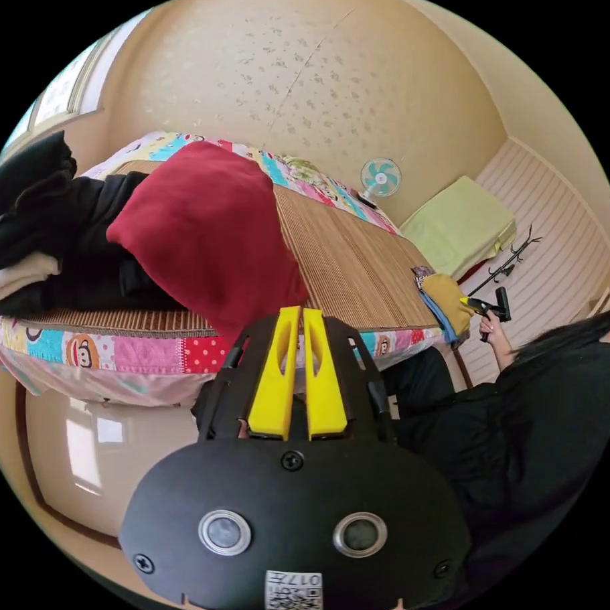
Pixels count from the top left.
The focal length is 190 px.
### Guess how far the spot at pixel 401,297 is from the lens.
33.8 inches

### 59 inches — is the spot at pixel 446,341 closer than that to the camera?
yes

### Give me the depth of the spot at pixel 382,266.
37.7 inches

### How far away from the viewer does the spot at pixel 309,235 sit?
30.9 inches

### depth from camera for the spot at pixel 410,300
34.7 inches

### quick q: the spot at pixel 437,199 farther from cam than the spot at pixel 373,309?
yes

### Please compute the straight-line distance between the spot at pixel 309,235 and the spot at pixel 446,341.
36.2 inches

